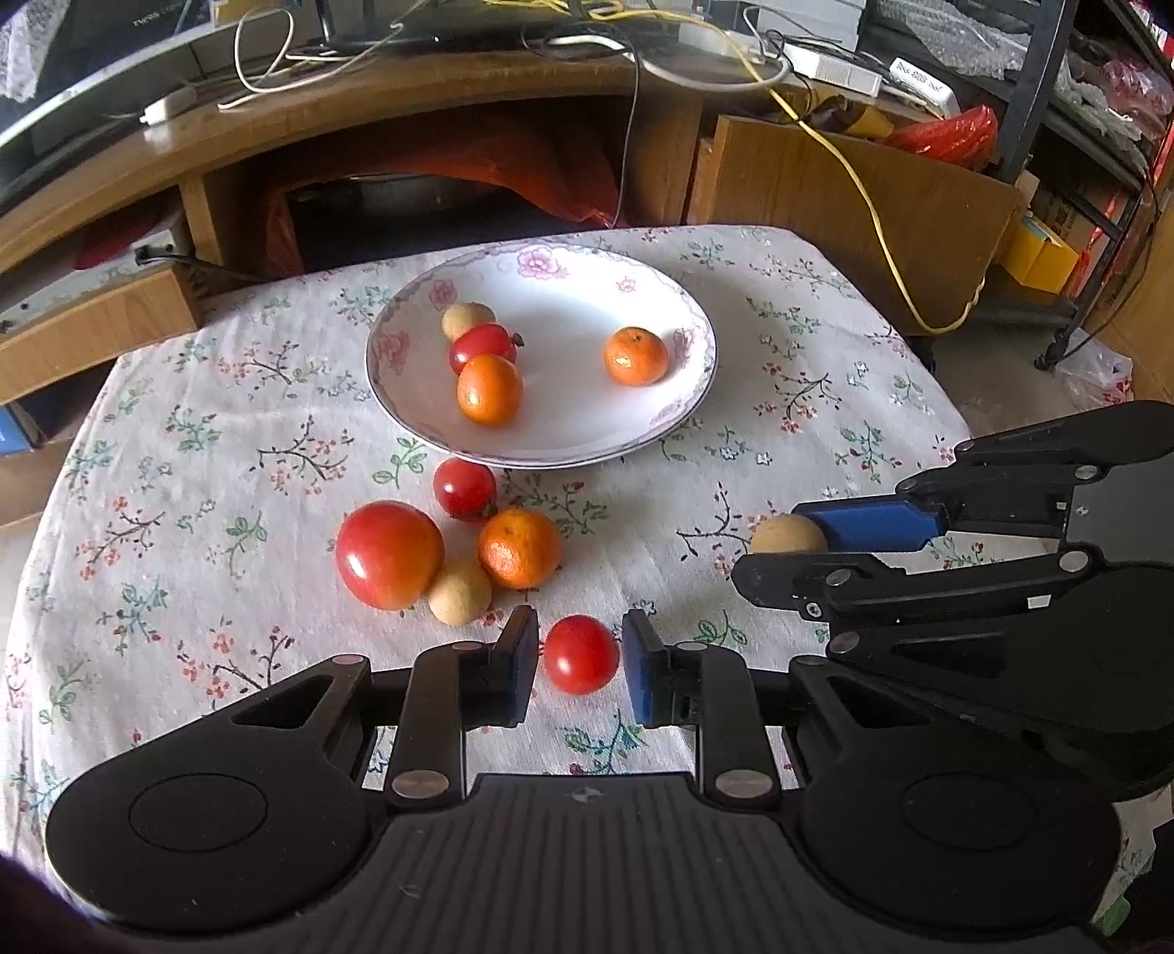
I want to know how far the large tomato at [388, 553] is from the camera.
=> Around 191 mm.
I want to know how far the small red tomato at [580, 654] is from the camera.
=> Around 179 mm.
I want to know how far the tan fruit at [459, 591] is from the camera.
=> Around 202 mm.
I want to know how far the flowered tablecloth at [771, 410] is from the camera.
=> Around 294 mm.
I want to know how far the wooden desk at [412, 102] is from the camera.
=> Around 284 mm.
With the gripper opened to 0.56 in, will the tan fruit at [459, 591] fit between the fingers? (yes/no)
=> No.
